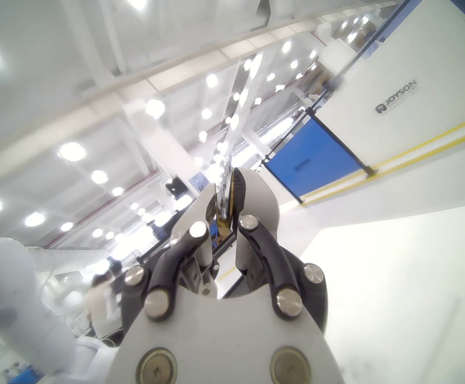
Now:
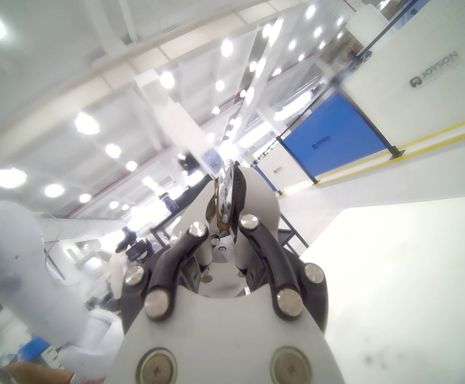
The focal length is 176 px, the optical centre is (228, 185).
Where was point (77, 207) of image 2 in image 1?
[58, 236]
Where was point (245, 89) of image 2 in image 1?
[230, 116]
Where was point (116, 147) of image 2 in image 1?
[102, 173]
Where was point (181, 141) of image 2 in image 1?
[168, 166]
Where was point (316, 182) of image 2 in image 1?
[302, 202]
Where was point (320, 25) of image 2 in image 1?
[295, 59]
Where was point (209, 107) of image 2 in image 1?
[196, 133]
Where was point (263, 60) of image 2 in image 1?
[246, 90]
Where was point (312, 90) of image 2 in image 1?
[292, 116]
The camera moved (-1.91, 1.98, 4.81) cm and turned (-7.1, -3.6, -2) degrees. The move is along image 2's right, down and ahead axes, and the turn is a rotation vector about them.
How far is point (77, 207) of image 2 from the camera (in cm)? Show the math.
Match in image 1: (58, 236)
Lens distortion: too large to triangulate
Estimated depth: about 493.7 cm
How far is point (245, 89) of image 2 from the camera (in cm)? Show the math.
Match in image 1: (230, 116)
Lens distortion: small
With the camera's turn undone = (230, 116) rotated by (7.1, 3.6, 2) degrees = (245, 89)
Disparity in x = 245 - 245 = 0 px, too small to triangulate
Estimated depth: about 553.7 cm
